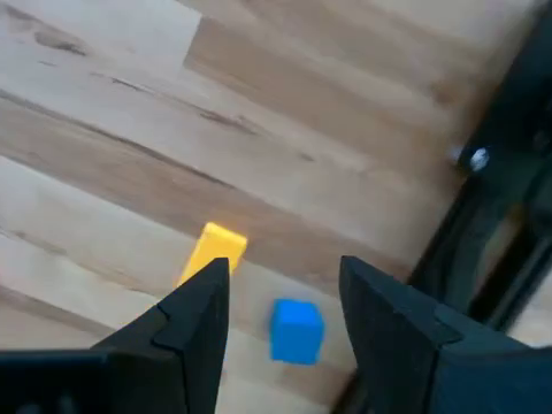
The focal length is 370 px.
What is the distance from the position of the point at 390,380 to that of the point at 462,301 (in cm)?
21.7

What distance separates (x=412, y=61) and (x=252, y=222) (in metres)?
0.146

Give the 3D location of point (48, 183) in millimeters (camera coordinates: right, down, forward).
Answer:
(-149, -15, 235)

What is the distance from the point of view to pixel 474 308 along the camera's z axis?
271mm

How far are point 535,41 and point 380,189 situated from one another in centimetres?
11.9

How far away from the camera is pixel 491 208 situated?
0.825 feet

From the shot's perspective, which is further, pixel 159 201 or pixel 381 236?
pixel 381 236

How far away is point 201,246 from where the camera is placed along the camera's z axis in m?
0.249

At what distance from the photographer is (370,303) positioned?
0.084 metres

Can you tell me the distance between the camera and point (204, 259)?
0.820 feet

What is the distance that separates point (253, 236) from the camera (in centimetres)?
25.8

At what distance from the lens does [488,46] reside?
245 millimetres

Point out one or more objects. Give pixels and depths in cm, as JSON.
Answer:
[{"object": "yellow block", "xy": [217, 248], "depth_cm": 24.8}, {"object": "blue cube", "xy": [294, 329], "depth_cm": 24.3}]

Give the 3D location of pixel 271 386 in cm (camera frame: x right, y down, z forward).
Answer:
(-0.4, 13.9, 28.7)

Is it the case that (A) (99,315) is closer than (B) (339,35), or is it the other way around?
(B) (339,35)

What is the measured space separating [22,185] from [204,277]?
0.686ft

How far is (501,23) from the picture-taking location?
0.795 ft

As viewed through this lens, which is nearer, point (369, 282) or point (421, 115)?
point (369, 282)
